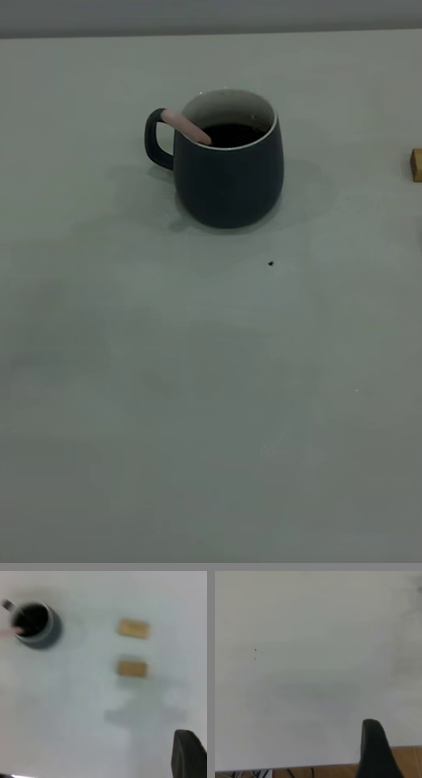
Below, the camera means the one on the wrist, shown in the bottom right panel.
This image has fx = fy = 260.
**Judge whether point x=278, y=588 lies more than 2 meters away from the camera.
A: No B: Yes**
A

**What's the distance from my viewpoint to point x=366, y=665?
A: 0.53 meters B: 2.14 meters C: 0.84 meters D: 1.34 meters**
A

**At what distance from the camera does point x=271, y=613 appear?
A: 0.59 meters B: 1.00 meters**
A

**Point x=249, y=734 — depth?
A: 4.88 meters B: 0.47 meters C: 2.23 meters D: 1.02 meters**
B

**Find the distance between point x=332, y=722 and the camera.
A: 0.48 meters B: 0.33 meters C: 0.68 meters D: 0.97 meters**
A

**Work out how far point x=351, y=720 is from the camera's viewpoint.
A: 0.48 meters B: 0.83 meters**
A

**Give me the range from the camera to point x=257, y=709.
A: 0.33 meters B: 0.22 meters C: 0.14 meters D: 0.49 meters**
D

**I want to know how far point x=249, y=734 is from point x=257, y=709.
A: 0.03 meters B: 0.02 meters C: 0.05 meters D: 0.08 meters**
C

